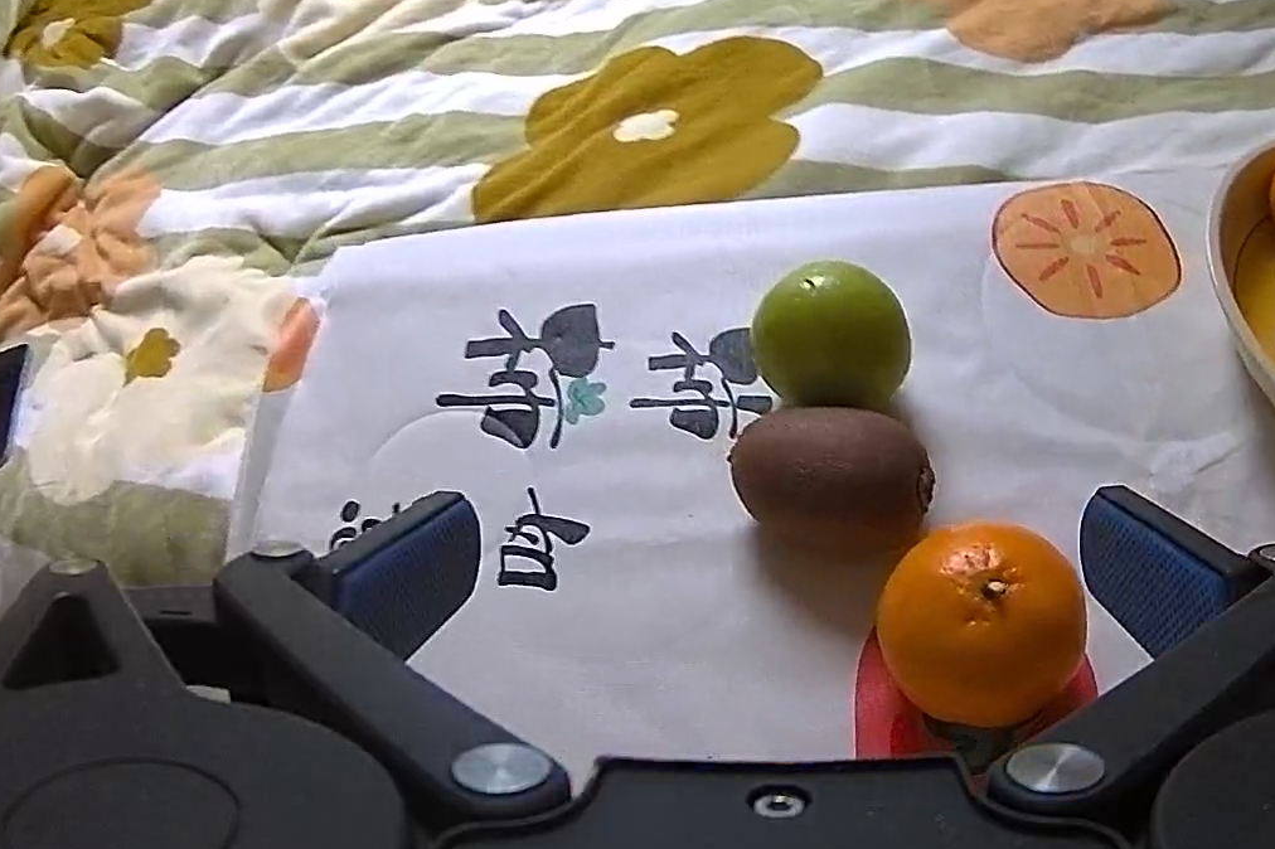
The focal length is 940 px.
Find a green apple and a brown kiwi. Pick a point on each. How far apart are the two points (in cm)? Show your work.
Green apple: pixel (830, 333), depth ~ 31.7 cm
Brown kiwi: pixel (830, 465), depth ~ 29.1 cm
Offset in the image plane ~ 4.0 cm
Depth offset = 31.7 - 29.1 = 2.6 cm
Total distance = sqrt(offset in the image plane**2 + depth offset**2) = sqrt(4.0**2 + 2.6**2) = 4.8 cm
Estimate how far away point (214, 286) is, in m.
0.678
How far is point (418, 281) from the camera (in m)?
0.403
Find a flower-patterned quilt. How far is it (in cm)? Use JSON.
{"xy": [670, 18], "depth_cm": 87.2}
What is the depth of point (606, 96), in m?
0.797
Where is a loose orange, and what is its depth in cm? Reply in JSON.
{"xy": [982, 619], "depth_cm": 23.7}
